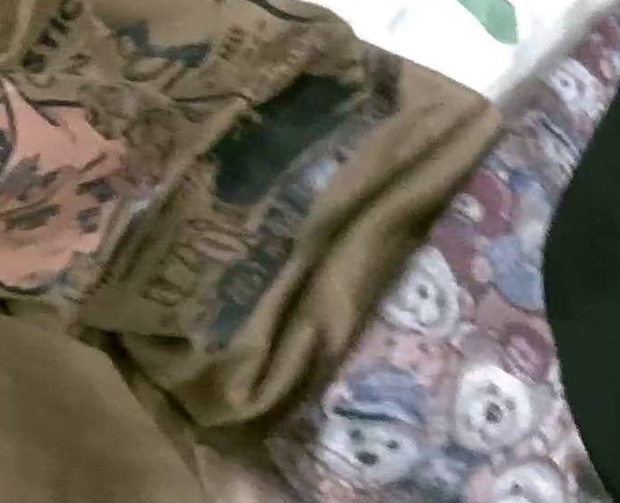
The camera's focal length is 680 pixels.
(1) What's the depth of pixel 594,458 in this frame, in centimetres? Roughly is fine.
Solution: 26 centimetres
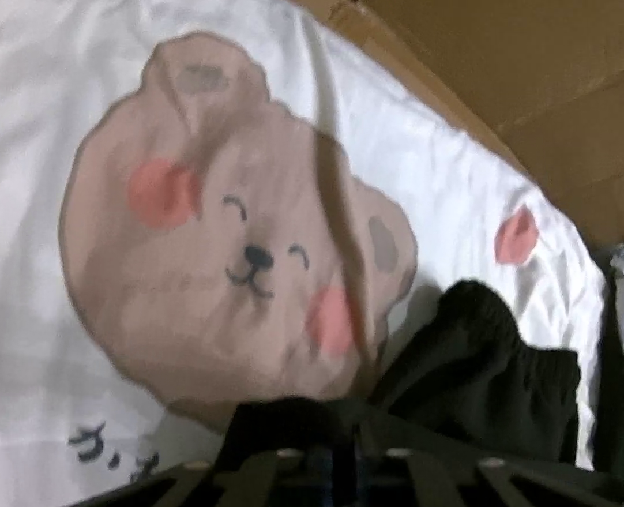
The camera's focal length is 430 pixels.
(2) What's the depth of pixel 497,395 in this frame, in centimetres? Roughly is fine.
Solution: 21 centimetres
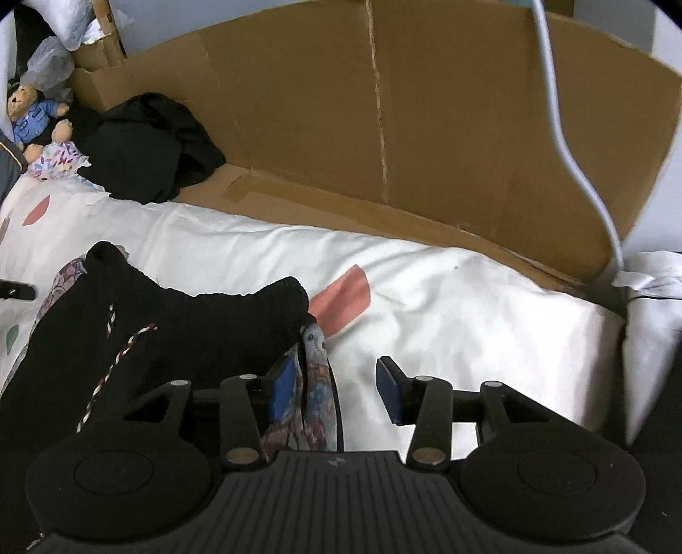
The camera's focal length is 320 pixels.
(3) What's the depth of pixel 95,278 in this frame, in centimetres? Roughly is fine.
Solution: 26 centimetres
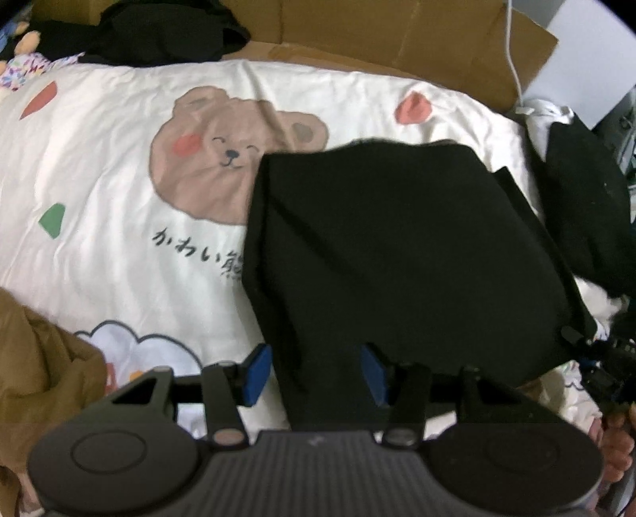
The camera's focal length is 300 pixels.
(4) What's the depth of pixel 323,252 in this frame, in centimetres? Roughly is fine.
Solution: 25 centimetres
